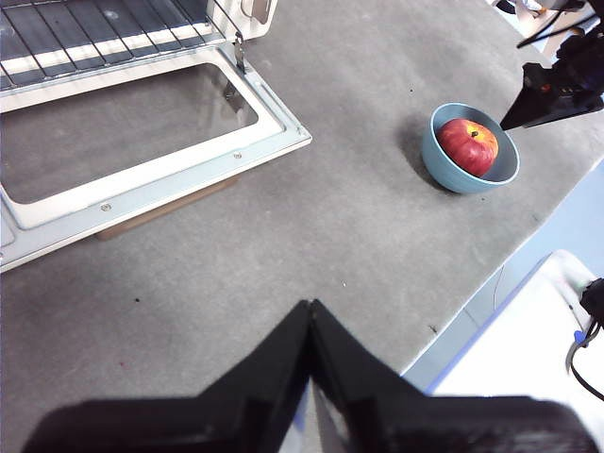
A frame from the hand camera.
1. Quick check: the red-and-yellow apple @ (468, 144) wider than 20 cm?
No
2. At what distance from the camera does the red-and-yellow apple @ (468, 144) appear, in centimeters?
49.6 cm
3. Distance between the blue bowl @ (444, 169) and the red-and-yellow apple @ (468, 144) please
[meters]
0.041 m
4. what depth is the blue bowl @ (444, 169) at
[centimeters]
49.3 cm
